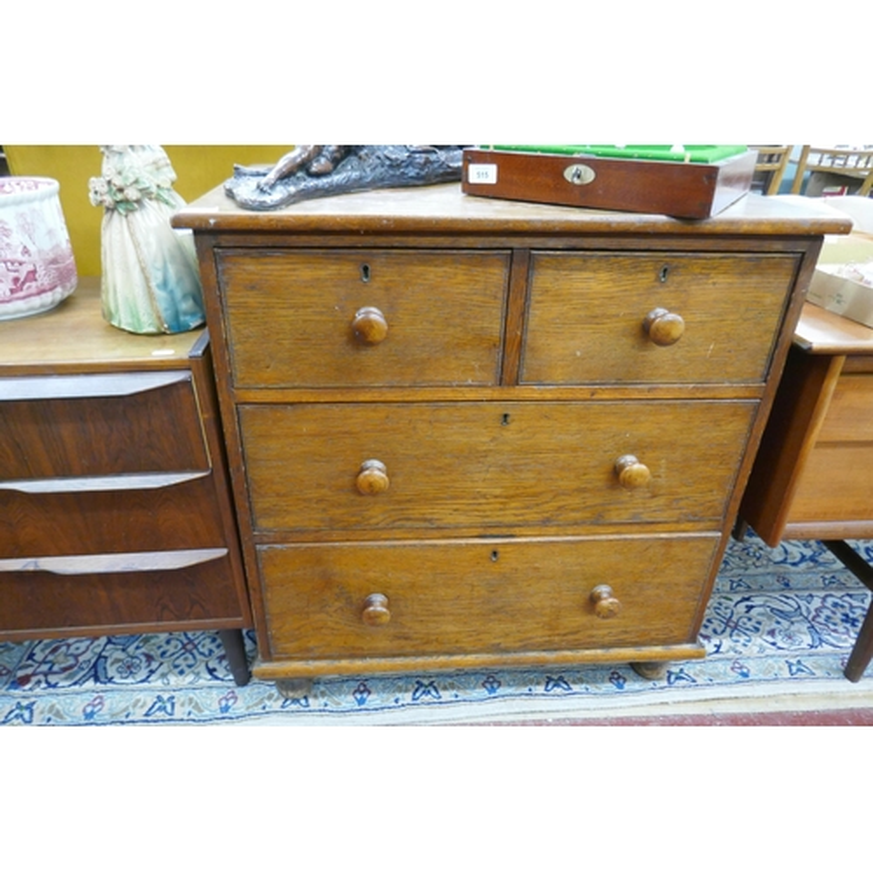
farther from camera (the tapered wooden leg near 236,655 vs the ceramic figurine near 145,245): tapered wooden leg
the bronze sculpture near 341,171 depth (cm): 121
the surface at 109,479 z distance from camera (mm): 1282
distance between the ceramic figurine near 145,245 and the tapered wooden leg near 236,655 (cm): 79
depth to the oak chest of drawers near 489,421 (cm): 126
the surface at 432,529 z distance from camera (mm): 1359
